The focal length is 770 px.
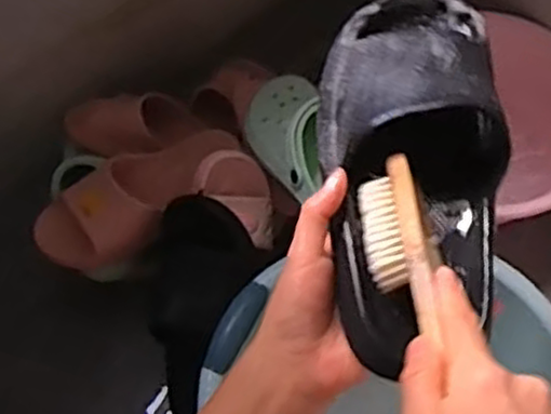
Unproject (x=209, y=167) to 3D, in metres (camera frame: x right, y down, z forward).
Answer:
(-0.075, -0.045, 0.887)

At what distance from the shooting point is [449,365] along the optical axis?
357mm

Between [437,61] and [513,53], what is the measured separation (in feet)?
1.990

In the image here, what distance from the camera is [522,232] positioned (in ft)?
3.196

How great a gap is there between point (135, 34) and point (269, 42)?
0.924 ft

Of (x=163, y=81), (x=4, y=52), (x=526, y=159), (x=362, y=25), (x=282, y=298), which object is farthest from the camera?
(x=163, y=81)

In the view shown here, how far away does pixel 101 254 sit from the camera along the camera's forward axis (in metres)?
0.882

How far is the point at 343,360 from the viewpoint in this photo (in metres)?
0.445

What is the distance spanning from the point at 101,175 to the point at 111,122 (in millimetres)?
125

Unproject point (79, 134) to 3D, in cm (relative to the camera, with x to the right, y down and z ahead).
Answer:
(-24.6, -9.1, 99.9)

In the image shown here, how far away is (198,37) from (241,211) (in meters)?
0.387

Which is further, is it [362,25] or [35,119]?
[35,119]

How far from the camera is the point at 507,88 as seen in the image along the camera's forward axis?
104.0 cm

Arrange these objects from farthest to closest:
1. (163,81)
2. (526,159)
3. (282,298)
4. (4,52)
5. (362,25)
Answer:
(163,81) → (526,159) → (4,52) → (362,25) → (282,298)

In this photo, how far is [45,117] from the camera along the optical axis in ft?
3.390

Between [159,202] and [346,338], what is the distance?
46.0cm

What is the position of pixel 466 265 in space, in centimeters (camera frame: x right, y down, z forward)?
(11.5, 3.5, 45.9)

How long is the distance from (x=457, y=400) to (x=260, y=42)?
0.993m

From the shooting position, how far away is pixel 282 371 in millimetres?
436

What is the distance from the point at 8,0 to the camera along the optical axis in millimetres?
850

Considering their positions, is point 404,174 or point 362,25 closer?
point 404,174

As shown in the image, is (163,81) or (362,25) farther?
(163,81)

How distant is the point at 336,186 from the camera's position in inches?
17.98
